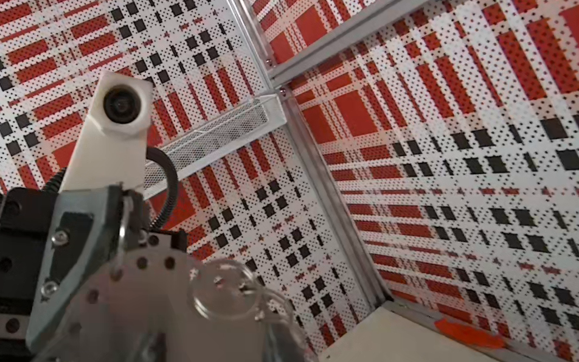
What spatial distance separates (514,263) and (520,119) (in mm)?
206

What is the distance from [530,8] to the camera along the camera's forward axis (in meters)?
0.415

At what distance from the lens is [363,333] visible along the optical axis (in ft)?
2.608

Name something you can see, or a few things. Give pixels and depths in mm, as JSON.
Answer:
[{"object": "small orange-red strip", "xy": [466, 334], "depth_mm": 708}]

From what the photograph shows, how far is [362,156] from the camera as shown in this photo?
0.746m

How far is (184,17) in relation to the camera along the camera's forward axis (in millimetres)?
763

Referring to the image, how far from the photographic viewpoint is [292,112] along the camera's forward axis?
82.5cm

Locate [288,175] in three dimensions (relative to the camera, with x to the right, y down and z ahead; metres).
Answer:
(-0.008, -0.014, 0.850)

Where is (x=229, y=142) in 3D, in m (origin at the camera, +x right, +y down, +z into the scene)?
(-0.106, -0.063, 0.700)

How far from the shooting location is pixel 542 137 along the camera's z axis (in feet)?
1.583

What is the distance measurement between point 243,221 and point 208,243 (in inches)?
3.14

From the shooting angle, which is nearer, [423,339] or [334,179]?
[423,339]

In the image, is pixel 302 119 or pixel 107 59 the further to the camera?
pixel 302 119

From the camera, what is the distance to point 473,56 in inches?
19.18

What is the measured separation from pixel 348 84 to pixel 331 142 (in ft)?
0.459

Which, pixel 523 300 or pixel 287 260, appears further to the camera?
pixel 287 260

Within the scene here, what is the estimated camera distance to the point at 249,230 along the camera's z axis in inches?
32.00

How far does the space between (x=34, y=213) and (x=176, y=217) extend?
22.83 inches
